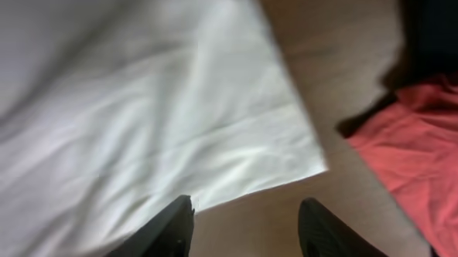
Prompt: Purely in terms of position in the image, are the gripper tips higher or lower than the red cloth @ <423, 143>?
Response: Lower.

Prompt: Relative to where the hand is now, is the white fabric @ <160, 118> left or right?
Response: Left.

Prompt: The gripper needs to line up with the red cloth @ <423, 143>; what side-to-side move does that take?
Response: Right by 11.9 centimetres.

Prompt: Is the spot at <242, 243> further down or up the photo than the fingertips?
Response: Down.

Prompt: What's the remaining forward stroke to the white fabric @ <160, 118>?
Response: 9.2 centimetres.

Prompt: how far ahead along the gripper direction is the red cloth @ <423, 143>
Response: 7.4 centimetres.

